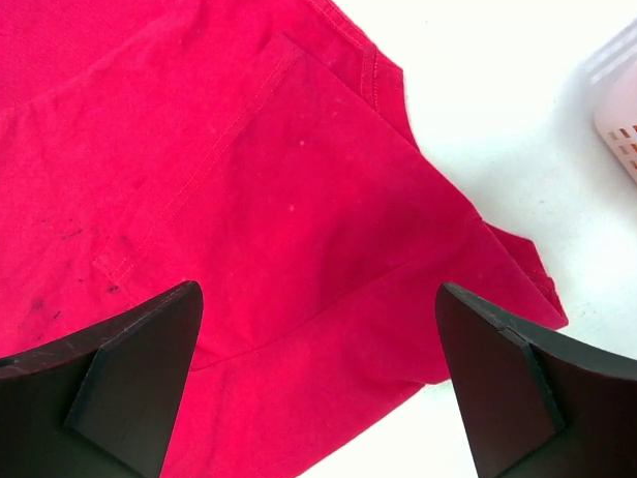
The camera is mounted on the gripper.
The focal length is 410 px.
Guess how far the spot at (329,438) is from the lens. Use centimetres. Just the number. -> 25.1
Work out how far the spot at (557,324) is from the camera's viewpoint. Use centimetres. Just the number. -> 22.5
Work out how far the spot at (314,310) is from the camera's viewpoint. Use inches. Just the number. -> 10.0
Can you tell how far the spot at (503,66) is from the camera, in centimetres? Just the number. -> 24.9
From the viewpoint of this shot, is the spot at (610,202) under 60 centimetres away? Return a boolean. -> true
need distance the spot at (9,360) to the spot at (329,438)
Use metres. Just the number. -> 0.210
